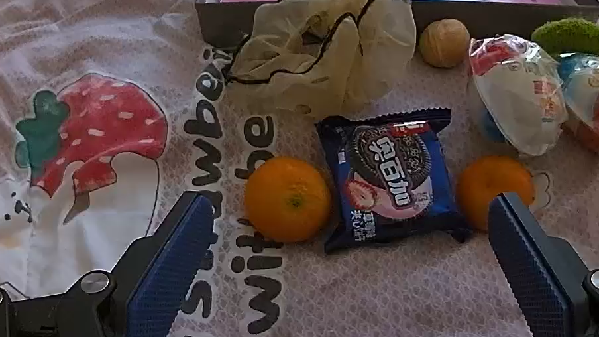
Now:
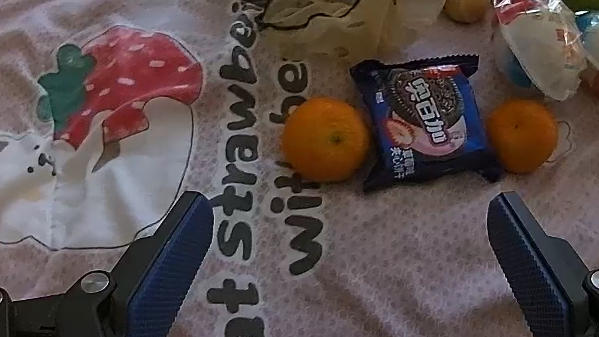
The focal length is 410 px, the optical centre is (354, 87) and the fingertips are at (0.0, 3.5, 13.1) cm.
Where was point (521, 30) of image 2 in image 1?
[496, 82]
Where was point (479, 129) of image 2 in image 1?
[447, 189]
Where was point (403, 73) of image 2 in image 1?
[368, 131]
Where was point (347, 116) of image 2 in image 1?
[307, 178]
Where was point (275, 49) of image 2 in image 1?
[242, 102]
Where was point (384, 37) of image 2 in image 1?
[349, 92]
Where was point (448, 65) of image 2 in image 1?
[417, 121]
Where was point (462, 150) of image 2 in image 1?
[427, 213]
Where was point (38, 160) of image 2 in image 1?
[14, 207]
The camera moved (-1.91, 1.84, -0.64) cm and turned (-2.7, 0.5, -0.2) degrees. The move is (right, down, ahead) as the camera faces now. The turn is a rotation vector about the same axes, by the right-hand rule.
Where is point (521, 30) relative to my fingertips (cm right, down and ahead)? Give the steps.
Match in image 1: (496, 82)
Lens distortion: too large to triangulate
Estimated depth: about 20.0 cm
Right of the camera: about 8.7 cm
Down from the camera: about -3.0 cm
Offset = (right, down, depth) - fingertips = (8.7, -3.0, 20.0) - (0.0, 3.5, 13.1) = (8.7, -6.5, 6.9) cm
Would closing now pinch that exact spot? no
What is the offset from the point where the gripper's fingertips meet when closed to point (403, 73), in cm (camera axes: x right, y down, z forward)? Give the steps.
Match in image 1: (368, 131)
Lens distortion: small
Without the rotation = (368, 131) rotated by (2.7, -0.5, 0.2) degrees = (364, 112)
Shift in x = 364 - 403 = -39 px
Pixels from centre = 364 - 354 = 10 px
Depth = (focal length * move right - pixels from centre * move ahead) / shift = (410 * (-1.91) - 10 * (-0.64)) / (-39) = (-783.1 - (-6.4)) / (-39) = -776.7 / (-39) = 19.9 cm
Right of the camera = (x - centre x) * depth / focal length = (403 - 354) * 19.9 / 410 = 2.4 cm
Down from the camera = (y - centre y) * depth / focal length = (73 - 87) * 19.9 / 410 = -0.7 cm
Offset = (right, down, depth) - fingertips = (2.4, -0.7, 19.9) - (0.0, 3.5, 13.1) = (2.4, -4.2, 6.8) cm
Would closing now pinch that exact spot? no
